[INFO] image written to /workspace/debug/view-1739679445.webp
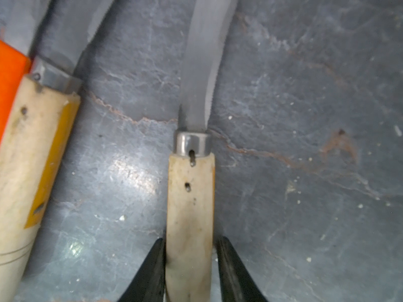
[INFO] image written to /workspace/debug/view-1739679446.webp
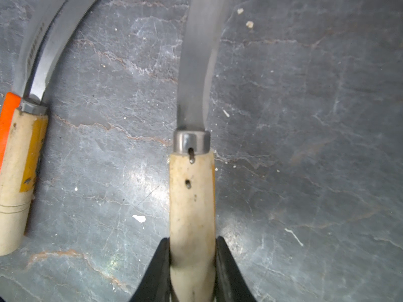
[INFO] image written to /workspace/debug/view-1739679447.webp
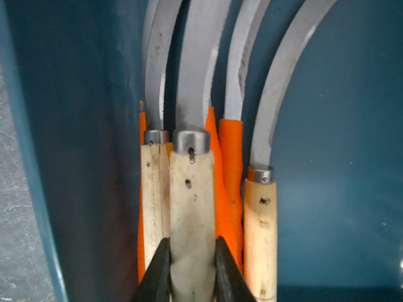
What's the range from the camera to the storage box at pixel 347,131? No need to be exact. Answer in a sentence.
The depth is 123 millimetres.
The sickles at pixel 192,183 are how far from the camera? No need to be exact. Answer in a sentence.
It's 69 millimetres away.
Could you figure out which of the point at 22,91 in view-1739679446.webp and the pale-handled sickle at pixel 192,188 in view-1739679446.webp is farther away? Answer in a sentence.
The point at 22,91 in view-1739679446.webp is the more distant one.
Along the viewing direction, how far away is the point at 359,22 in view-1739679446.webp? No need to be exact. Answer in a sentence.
The camera is 99 millimetres from the point at 359,22 in view-1739679446.webp.
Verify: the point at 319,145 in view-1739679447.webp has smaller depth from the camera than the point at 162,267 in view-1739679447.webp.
no
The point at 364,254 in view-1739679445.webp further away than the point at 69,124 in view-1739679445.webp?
yes
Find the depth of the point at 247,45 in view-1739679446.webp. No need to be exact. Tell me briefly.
About 109 millimetres.
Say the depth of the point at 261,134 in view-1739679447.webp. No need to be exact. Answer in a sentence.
That's 114 millimetres.
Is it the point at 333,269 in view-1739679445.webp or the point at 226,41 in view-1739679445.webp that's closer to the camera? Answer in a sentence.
The point at 226,41 in view-1739679445.webp is closest.
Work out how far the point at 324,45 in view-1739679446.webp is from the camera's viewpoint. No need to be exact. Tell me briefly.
About 103 millimetres from the camera.
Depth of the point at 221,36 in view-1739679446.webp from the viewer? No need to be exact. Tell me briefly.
Somewhere near 111 millimetres.
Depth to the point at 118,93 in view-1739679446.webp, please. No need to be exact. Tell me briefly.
Close to 127 millimetres.
